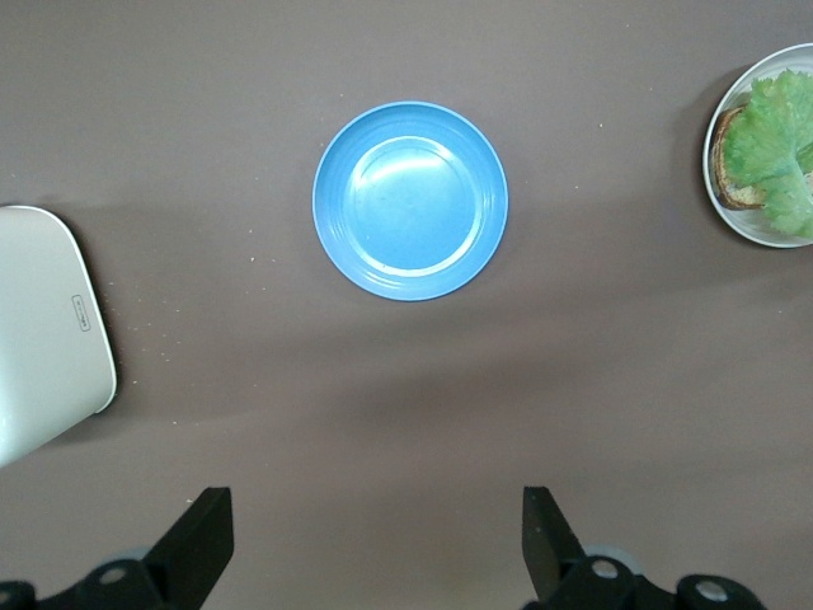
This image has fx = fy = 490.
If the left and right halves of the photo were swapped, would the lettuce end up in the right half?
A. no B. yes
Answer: A
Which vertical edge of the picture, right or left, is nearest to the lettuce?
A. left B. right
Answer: B
